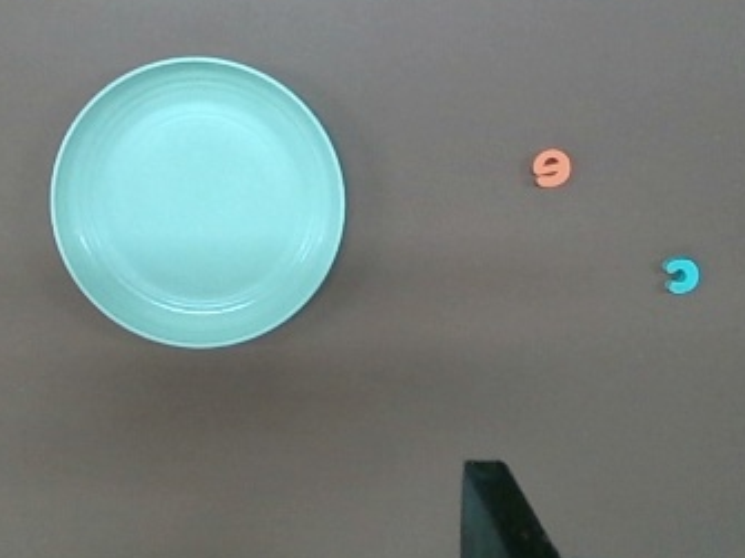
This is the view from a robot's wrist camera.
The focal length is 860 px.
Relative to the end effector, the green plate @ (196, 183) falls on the left.
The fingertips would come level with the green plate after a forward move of 43.1 centimeters.
